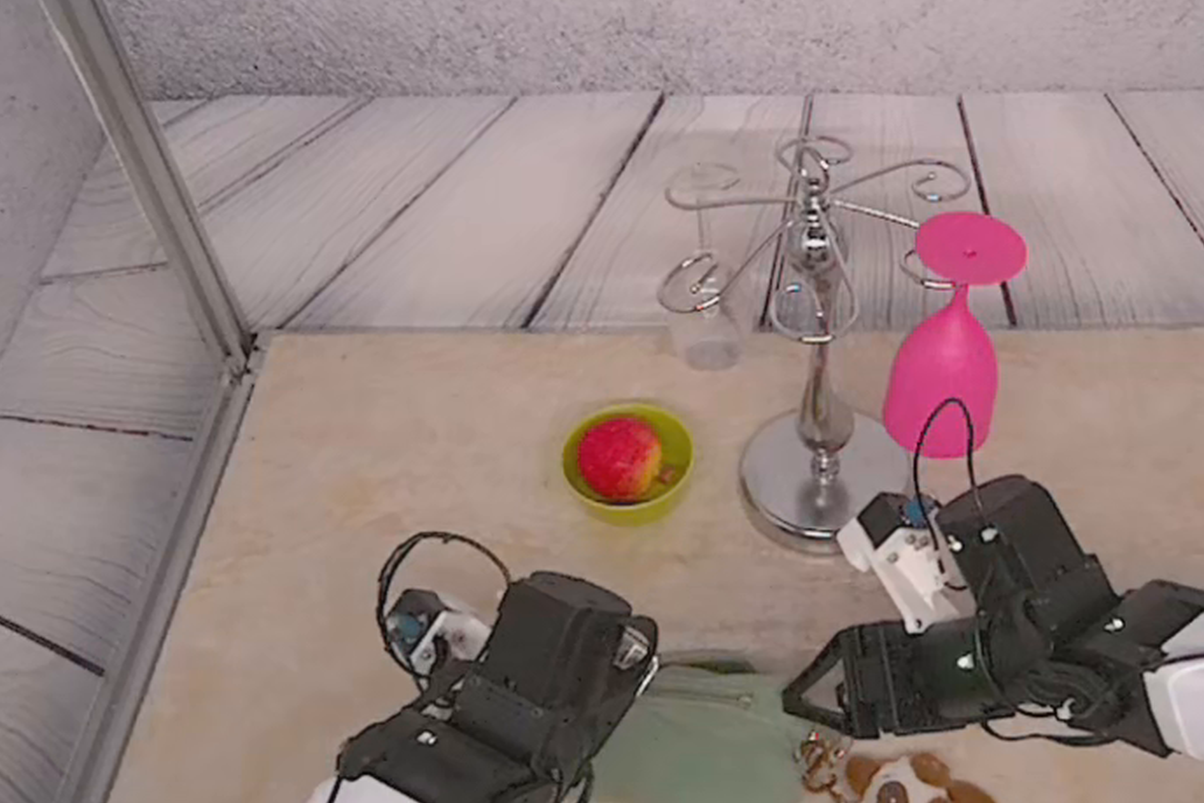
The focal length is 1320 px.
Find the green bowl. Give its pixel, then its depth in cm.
(676, 446), 109.9 cm
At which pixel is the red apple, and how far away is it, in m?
(616, 455), 1.068 m
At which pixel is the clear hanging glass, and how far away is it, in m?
(709, 324), 1.063 m
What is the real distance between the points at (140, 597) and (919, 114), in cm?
76.4
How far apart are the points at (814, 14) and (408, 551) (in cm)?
57.6
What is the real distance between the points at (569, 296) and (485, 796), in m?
0.719
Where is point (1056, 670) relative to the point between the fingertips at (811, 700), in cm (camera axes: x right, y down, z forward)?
12.3, -5.1, -17.5
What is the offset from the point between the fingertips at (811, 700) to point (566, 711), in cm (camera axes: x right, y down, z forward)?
-12.6, -3.5, -19.5
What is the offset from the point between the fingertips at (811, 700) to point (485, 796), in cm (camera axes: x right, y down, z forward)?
-15.0, -1.2, -26.8
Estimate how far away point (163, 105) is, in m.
1.081
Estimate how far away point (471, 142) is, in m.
1.115
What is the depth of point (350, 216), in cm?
117.4
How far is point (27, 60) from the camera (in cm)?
96.6
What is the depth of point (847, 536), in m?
0.836
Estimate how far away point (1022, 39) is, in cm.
104.1
